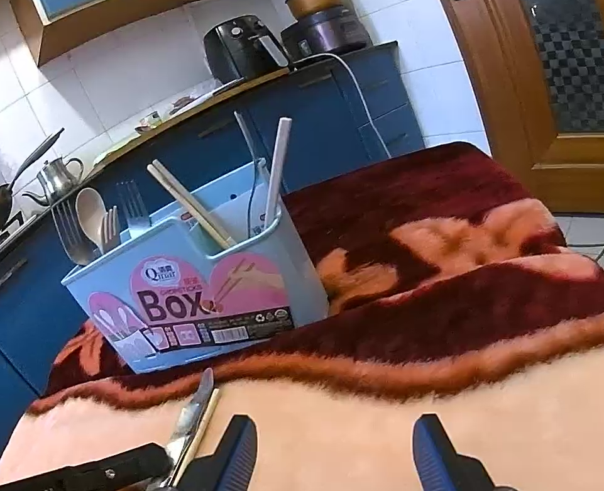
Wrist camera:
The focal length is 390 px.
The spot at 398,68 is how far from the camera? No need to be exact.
Estimated at 146 cm.

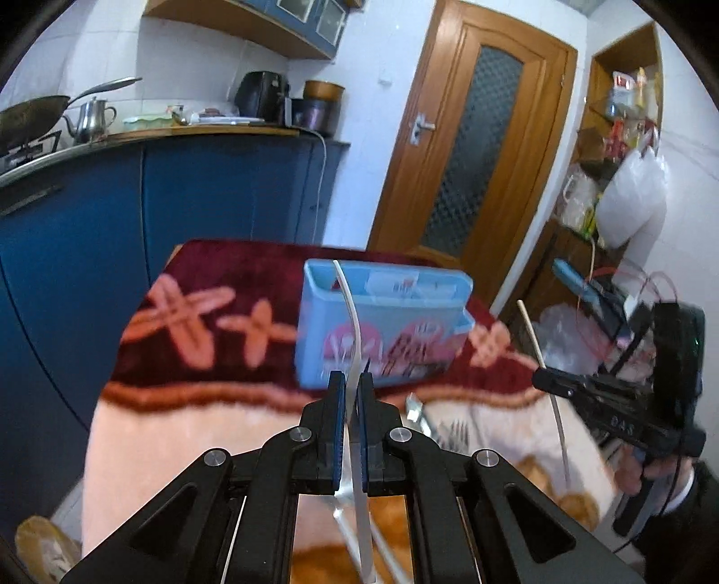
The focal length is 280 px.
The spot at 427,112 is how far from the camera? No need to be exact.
Estimated at 113 cm.

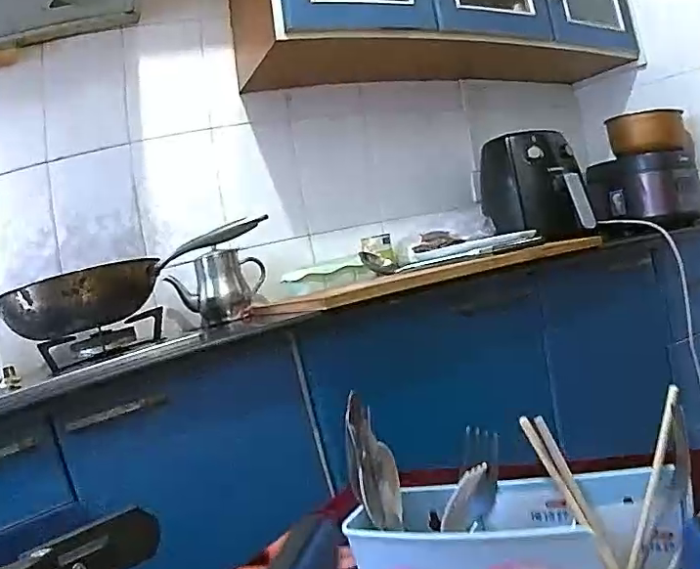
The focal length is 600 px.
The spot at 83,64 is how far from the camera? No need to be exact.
Estimated at 126 cm.

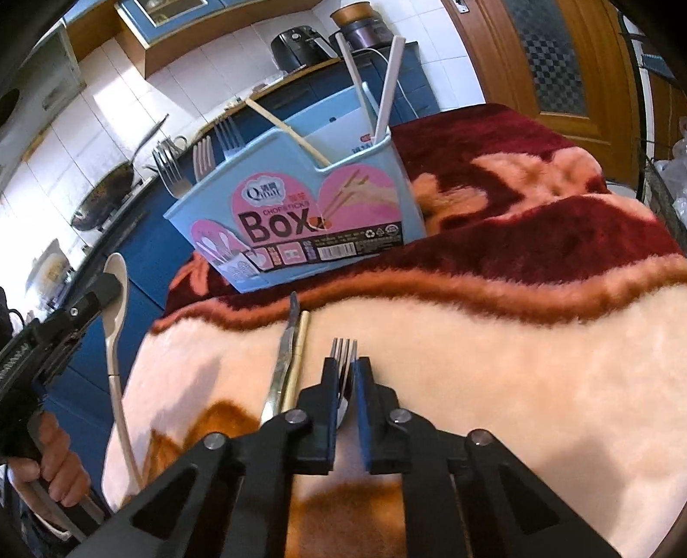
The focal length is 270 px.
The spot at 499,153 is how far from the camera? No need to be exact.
Estimated at 20 cm.

